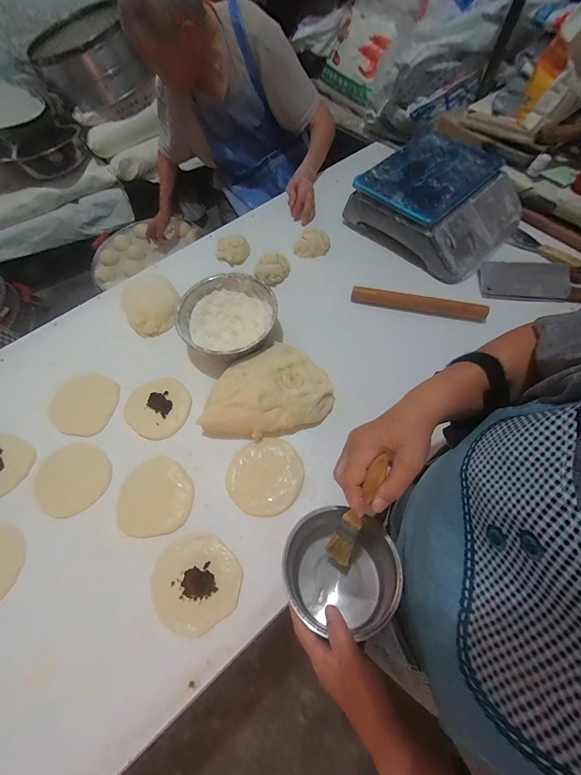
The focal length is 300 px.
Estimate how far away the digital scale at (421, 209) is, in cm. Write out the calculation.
Edge pixels: (360, 173), (494, 254)
True span ~ 39.6 cm
Apparent span = sqrt((494 - 360)**2 + (254 - 173)**2) = 157 px
Depth = focal length * true span / apparent span = 300 * 39.6 / 157 = 75.7 cm
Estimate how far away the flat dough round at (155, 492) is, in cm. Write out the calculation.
Edge pixels: (155, 457), (155, 536)
True span ~ 13.9 cm
Apparent span = 536 - 457 = 79 px
Depth = focal length * true span / apparent span = 300 * 13.9 / 79 = 52.8 cm
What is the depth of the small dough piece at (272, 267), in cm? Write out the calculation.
Edge pixels: (282, 255), (264, 283)
True span ~ 8.2 cm
Apparent span = sqrt((282 - 264)**2 + (283 - 255)**2) = 33 px
Depth = focal length * true span / apparent span = 300 * 8.2 / 33 = 74.5 cm
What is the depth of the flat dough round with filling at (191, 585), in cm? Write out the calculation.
Edge pixels: (196, 533), (196, 638)
True span ~ 16.2 cm
Apparent span = 638 - 533 = 105 px
Depth = focal length * true span / apparent span = 300 * 16.2 / 105 = 46.3 cm
